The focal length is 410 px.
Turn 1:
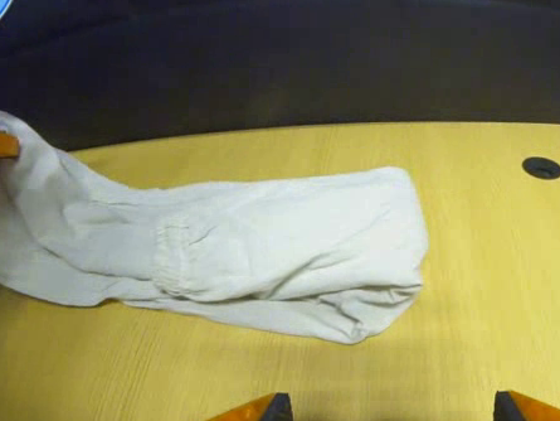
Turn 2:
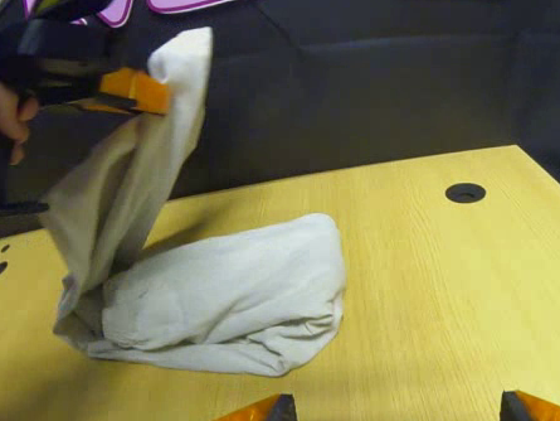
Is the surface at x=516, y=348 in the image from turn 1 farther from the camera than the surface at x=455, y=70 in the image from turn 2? No.
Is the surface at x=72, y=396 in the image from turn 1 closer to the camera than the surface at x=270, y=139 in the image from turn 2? Yes.
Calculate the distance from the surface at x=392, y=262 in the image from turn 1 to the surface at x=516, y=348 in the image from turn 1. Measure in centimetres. Approximately 13.3 cm.
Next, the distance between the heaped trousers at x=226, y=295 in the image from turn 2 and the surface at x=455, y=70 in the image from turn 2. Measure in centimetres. Approximately 44.4 cm.
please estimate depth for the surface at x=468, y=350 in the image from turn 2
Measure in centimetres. Approximately 28.4 cm.
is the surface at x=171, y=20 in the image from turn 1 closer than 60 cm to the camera Yes.
